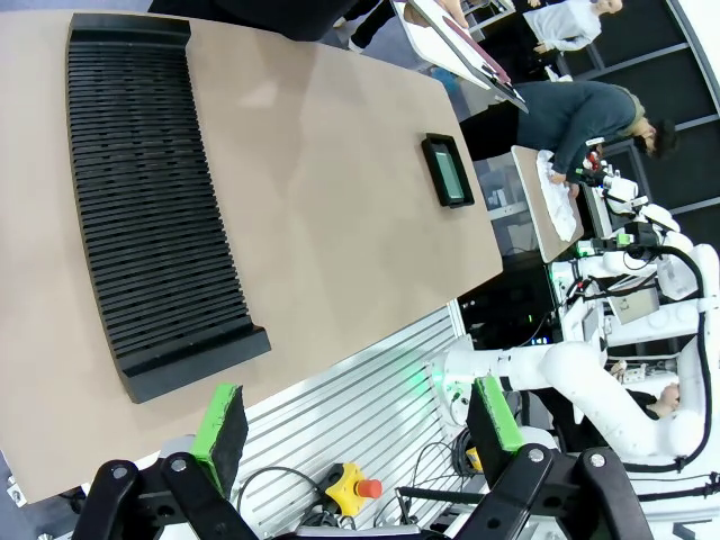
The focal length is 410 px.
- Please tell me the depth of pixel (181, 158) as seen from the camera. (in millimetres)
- ~467 millimetres
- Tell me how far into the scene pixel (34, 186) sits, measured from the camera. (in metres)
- ~0.334 metres
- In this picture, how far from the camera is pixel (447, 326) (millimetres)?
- ~1136 millimetres
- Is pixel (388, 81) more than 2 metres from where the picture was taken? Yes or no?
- No
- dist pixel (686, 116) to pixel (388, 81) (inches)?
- ~170.2 inches
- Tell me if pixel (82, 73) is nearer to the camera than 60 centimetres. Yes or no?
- Yes
